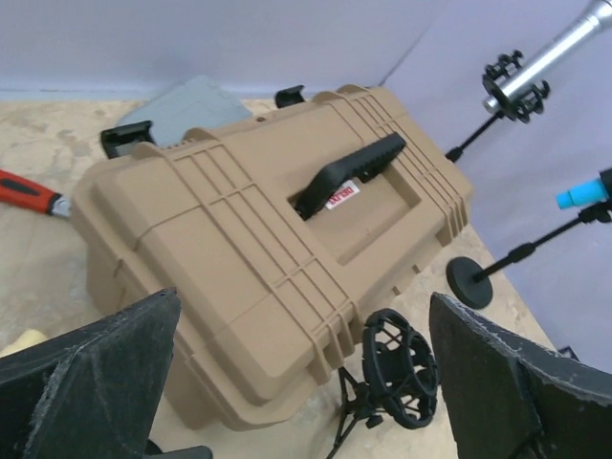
Work out how far the point at (x=508, y=259) is from the camera's viewpoint. (Unit: m) Format: JSON -> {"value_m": 0.708}
Work out how far the point at (x=544, y=275) is from the camera's viewpoint. (Unit: m) Format: JSON -> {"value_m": 0.829}
Work out how far the point at (x=455, y=211) is from the camera's viewpoint. (Unit: m) Format: JSON -> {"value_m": 0.499}
Work out how far the point at (x=359, y=121) is from the camera's viewpoint. (Unit: m) Format: JSON -> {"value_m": 0.494}
Work out how far the point at (x=513, y=97) is from the camera's viewpoint. (Unit: m) Format: JSON -> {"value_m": 0.575}
Work out how far the point at (x=127, y=290) is from the camera's viewpoint. (Unit: m) Format: JSON -> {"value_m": 0.320}
How far does the camera sit from the point at (x=63, y=439) in m? Format: JSON -> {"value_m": 0.082}
